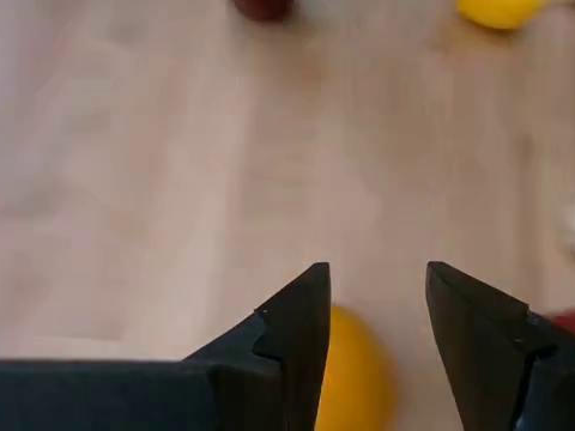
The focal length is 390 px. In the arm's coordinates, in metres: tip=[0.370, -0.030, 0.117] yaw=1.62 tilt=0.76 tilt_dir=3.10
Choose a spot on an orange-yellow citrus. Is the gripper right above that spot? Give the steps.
Orange-yellow citrus: pixel (352, 374)
Spot straight below the gripper: (352, 327)
Error right in the picture: about -0.001 m
Error up in the picture: about -0.021 m
Picture right, in the arm's axes = (cos(yaw), sin(yaw)) = (cos(1.62), sin(1.62)) = (-0.049, 0.999)
Picture up, in the arm's axes = (-sin(yaw), cos(yaw)) = (-0.999, -0.049)
Move = error right * picture right + error up * picture up = -0.001 * (-0.049, 0.999) + (-0.021) * (-0.999, -0.049) = (0.021, 0.000) m
Goal = tip + move = (0.370, -0.030) + (0.021, 0.000) = (0.391, -0.030) m
Distance to move = sqrt(0.021^2 + 0.000^2) = 0.021 m
Lined up (within 0.02 m)? 0.021 >= 0.02, so no
